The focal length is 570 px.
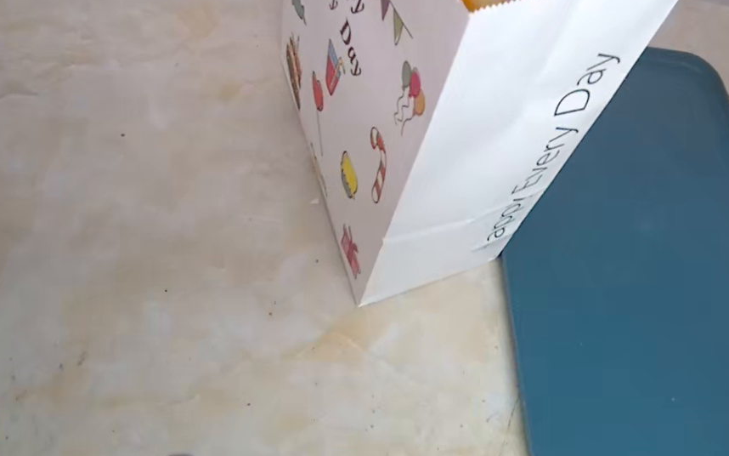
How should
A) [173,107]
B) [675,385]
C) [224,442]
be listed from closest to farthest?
[224,442] < [675,385] < [173,107]

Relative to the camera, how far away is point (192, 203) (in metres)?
0.438

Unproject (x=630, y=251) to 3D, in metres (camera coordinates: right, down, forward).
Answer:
(0.222, 0.019, 0.447)

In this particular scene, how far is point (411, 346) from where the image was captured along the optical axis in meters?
0.410

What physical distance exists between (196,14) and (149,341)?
0.838ft

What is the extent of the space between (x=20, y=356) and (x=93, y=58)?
0.209 m

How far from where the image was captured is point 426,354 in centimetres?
40.8

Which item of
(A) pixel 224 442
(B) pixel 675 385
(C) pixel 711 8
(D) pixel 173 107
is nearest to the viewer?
(A) pixel 224 442

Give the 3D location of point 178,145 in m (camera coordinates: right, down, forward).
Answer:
(-0.131, -0.059, 0.454)

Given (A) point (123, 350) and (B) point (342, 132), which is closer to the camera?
(B) point (342, 132)

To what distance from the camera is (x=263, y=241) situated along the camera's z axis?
0.430 meters

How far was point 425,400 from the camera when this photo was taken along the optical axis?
1.302 ft

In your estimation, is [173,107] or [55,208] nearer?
[55,208]

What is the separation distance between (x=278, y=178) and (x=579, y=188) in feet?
0.809

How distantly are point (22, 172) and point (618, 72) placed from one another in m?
0.390

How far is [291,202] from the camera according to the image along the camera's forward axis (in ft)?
1.457

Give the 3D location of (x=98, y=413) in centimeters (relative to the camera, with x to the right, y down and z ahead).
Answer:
(-14.7, 9.7, 38.1)

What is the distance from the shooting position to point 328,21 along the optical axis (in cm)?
31.8

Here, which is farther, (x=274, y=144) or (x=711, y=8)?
(x=711, y=8)

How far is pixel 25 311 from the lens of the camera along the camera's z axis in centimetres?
40.0

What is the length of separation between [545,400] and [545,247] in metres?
0.108

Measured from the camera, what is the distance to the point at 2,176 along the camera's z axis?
1.419 ft

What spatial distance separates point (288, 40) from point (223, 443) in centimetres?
26.0
